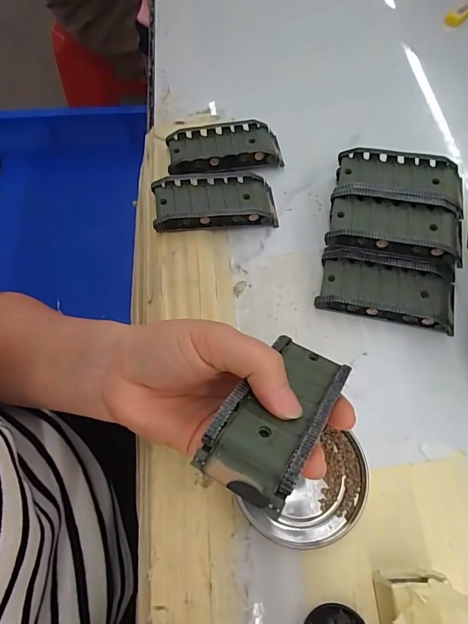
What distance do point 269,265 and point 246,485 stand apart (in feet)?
0.61

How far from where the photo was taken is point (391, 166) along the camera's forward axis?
0.33 m

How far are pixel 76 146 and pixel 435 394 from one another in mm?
636

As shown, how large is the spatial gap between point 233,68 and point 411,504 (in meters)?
0.74

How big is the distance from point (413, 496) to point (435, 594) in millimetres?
59

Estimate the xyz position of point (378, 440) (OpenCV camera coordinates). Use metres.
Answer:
(0.091, 0.082, 0.265)

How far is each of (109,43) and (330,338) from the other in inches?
33.13

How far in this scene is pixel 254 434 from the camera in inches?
7.36

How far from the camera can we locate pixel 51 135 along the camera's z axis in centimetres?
66.0

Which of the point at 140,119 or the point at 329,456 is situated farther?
the point at 140,119

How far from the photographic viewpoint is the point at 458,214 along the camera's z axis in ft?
1.03

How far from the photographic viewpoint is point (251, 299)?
31.3cm

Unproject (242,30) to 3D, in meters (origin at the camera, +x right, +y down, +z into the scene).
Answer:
(0.014, -0.443, 0.657)

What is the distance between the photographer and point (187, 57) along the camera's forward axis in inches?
28.79

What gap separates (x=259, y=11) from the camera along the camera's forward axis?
615mm

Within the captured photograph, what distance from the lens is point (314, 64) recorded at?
2.440 ft

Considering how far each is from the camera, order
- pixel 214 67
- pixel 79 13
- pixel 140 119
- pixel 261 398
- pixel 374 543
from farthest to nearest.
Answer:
pixel 79 13, pixel 214 67, pixel 140 119, pixel 374 543, pixel 261 398

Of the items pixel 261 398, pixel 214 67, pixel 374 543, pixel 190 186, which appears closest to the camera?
pixel 261 398

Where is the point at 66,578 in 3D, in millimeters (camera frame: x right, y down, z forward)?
(-114, 181, 284)

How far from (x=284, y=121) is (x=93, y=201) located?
0.41 m

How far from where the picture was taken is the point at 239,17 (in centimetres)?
63.3

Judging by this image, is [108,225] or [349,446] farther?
[108,225]

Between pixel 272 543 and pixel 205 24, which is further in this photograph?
pixel 205 24
